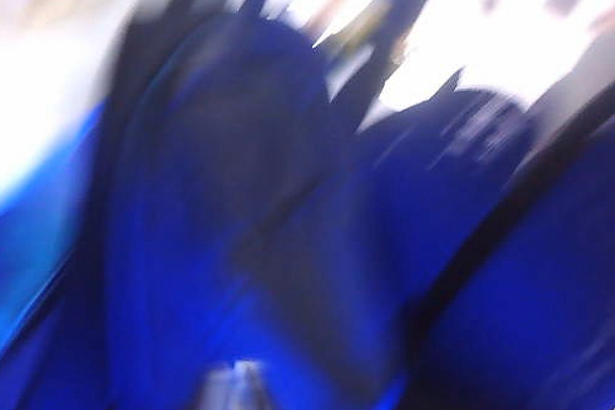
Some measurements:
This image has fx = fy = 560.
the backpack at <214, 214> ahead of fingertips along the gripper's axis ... 0.269 m
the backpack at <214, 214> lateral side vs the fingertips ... left
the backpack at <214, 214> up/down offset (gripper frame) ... down 0.157 m
